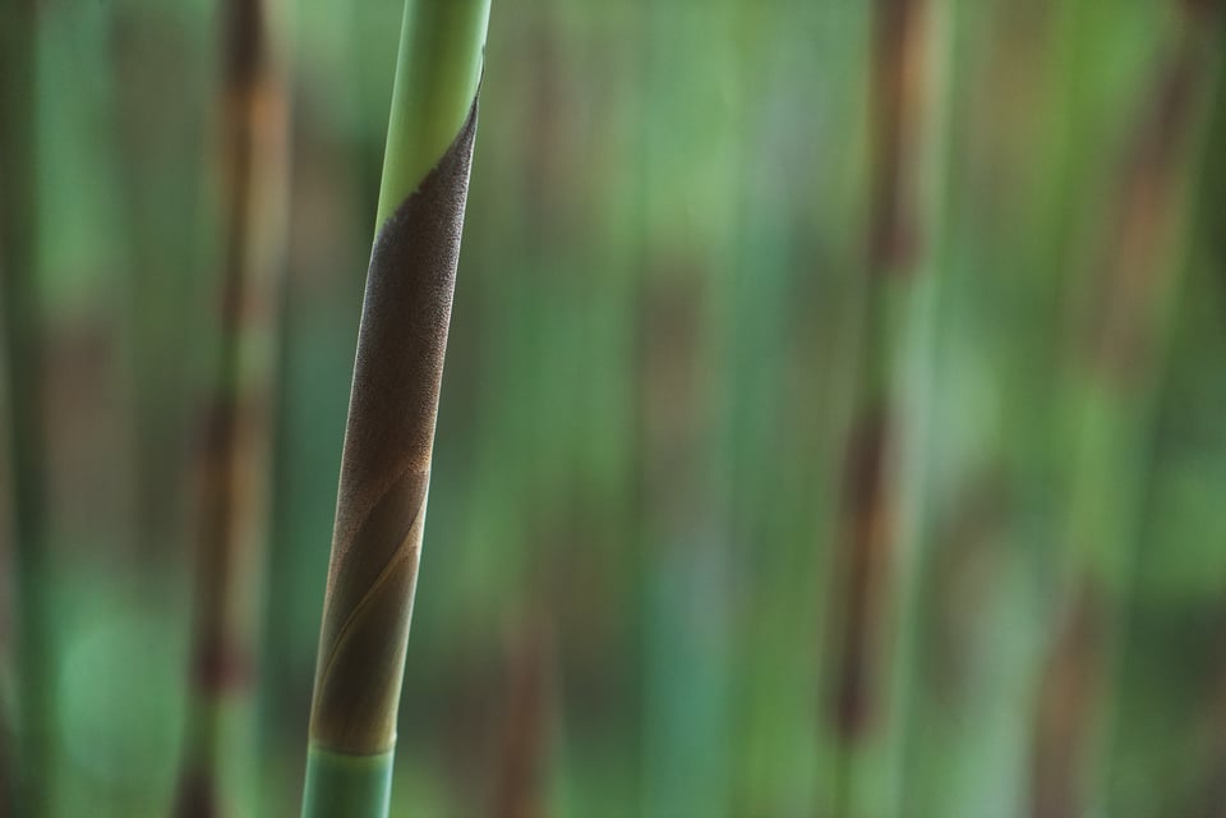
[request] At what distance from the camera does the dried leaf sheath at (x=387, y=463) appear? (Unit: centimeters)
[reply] Its depth is about 16.5 cm.
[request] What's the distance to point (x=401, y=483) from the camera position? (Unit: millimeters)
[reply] Approximately 166 mm.
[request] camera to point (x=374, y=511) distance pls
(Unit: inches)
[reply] Close to 6.6 in.
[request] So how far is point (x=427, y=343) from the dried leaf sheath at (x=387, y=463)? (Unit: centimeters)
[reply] They're about 1.2 cm apart.
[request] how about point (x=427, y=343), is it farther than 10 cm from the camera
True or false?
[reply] true
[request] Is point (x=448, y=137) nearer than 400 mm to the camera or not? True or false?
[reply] true
